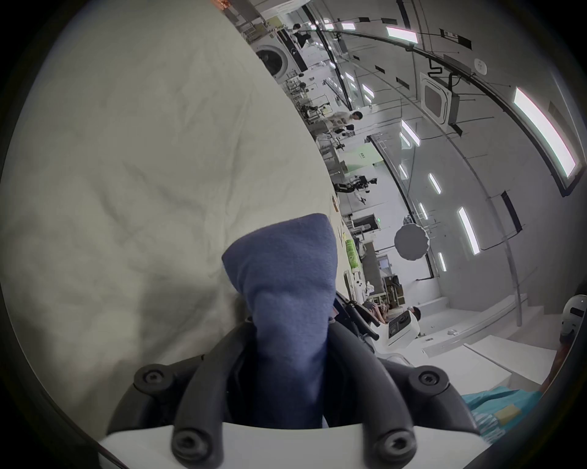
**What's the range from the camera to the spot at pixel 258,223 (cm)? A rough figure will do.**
The camera is 21 centimeters from the spot at pixel 258,223.

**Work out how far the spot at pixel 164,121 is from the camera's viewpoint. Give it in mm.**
Depth: 102 millimeters.

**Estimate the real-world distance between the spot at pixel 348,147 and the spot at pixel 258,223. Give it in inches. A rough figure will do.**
It's about 320 inches.

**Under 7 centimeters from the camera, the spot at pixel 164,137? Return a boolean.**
false

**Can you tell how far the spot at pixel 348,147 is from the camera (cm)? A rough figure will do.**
Estimated at 688 centimeters.

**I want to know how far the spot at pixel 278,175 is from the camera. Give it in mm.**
That's 308 millimeters.

